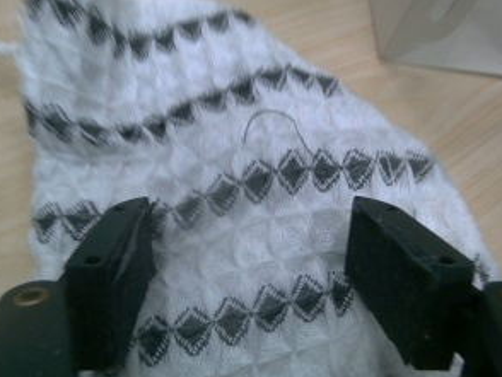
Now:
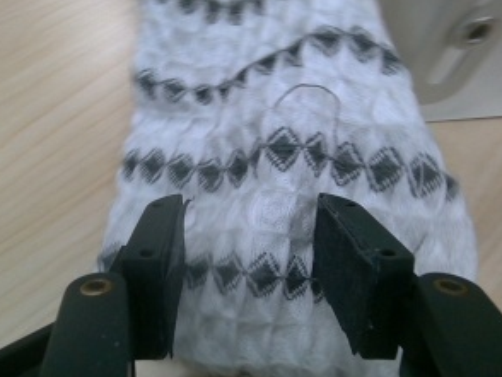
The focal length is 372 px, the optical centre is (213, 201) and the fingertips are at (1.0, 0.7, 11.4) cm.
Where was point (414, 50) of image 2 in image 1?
out of view
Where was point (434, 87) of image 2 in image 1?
[432, 27]
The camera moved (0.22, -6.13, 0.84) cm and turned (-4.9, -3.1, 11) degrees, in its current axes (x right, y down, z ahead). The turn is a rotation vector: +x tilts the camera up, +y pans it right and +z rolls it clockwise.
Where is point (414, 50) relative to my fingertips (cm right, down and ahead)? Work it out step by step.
Match in image 1: out of view, so can't triangulate
Depth ≈ 12.0 cm
Right of the camera = (x − centre x) × depth ÷ focal length = (414 − 213) × 12.0 ÷ 372 = 6.5 cm
Down from the camera = (y − centre y) × depth ÷ focal length = (50 − 201) × 12.0 ÷ 372 = -4.9 cm
From the fingertips = (right, down, depth) − fingertips = (6.5, -4.9, 12.0) − (1.0, 0.7, 11.4) = (5.5, -5.6, 0.6) cm
Would the fingertips close on that exact spot? no
